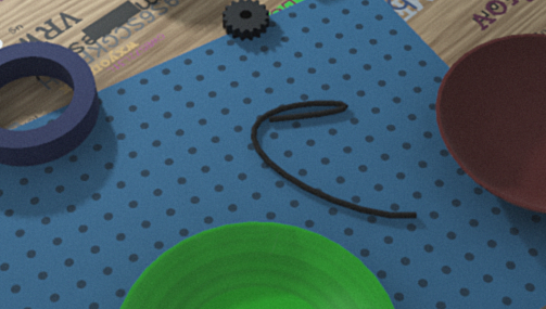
**Question:** distance camera point [536, 142]
Answer in centimetres. Tell me briefly.
**Answer:** 76.5 cm, roughly.

**Question:** What's the as-the-crow-flies distance from point [32, 43] to point [454, 86] (centimetres)? Tell me briefly.
**Answer:** The distance is about 34.2 cm.

**Question:** Point [159, 259] to point [536, 142], how far (centimetres)? Tell me briefly.
**Answer:** Straight line: 30.8 cm.

**Question:** Tell me how far into the scene point [454, 86] sits, measured from the camera. Answer in centimetres. Tell me briefly.
**Answer:** 76.9 cm.

